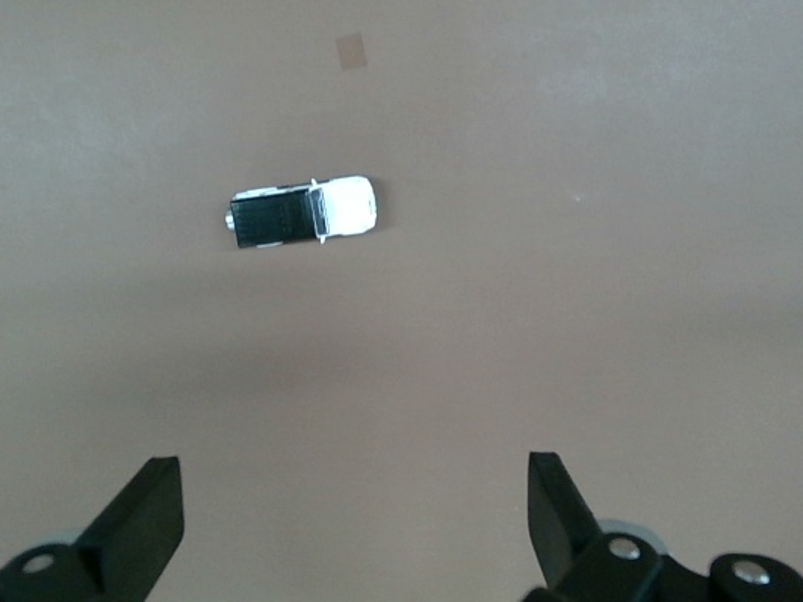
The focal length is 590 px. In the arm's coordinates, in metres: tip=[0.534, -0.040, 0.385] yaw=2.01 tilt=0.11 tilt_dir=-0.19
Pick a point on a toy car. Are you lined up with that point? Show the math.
Toy car: pixel (275, 215)
Going straight down, the gripper lands at: (412, 238)
Error right in the picture ≈ -0.119 m
Error up in the picture ≈ 0.027 m
Picture right, in the arm's axes = (cos(yaw), sin(yaw)) = (cos(2.01), sin(2.01)) = (-0.425, 0.905)
Picture up, in the arm's axes = (-sin(yaw), cos(yaw)) = (-0.905, -0.425)
Move = error right × picture right + error up × picture up = -0.119 × (-0.425, 0.905) + 0.027 × (-0.905, -0.425) = (0.026, -0.119) m
New position = tip + move = (0.534, -0.040) + (0.026, -0.119) = (0.560, -0.159) m
Length of the move = √(0.026² + (-0.119)²) = 0.122 m
Lined up (within 0.02 m)? 0.122 ≥ 0.02, so no
